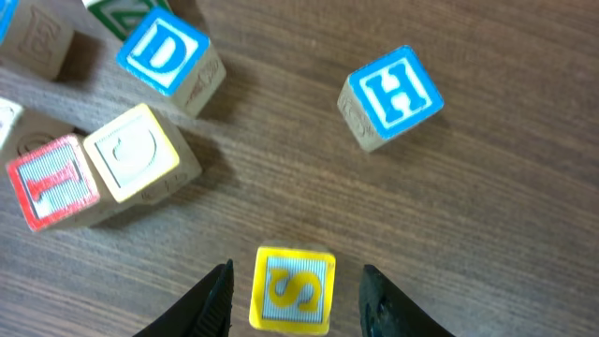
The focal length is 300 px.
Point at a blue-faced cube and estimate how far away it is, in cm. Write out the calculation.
Location: (389, 98)
Endpoints: (347, 120), (427, 74)
Span in pixels = √((427 - 347)² + (120 - 74)²) = 92 px
Physical span ≈ 3.9 cm
Depth = focal length · physical span / span in pixels = 300 · 3.9 / 92 = 12.7 cm
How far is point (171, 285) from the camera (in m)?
0.140
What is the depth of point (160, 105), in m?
0.151
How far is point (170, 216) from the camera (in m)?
0.145
